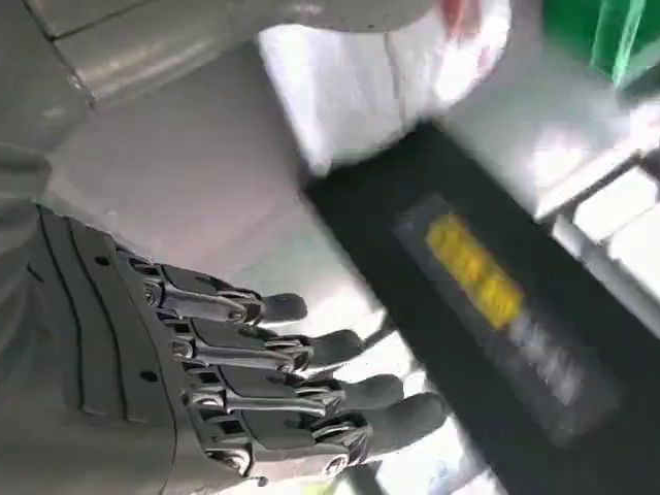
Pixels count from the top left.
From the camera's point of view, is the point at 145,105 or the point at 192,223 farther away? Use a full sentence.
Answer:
Seen from the camera, of the point at 192,223 and the point at 145,105 the further one is the point at 192,223.
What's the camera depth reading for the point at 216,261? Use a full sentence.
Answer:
Relative to the camera, the point at 216,261 sits at a depth of 42.2 cm.
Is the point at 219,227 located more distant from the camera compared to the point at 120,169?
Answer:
yes
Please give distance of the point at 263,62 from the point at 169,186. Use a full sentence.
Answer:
The segment joining the point at 263,62 and the point at 169,186 has a length of 11.4 cm.
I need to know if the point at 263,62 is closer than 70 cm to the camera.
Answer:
yes
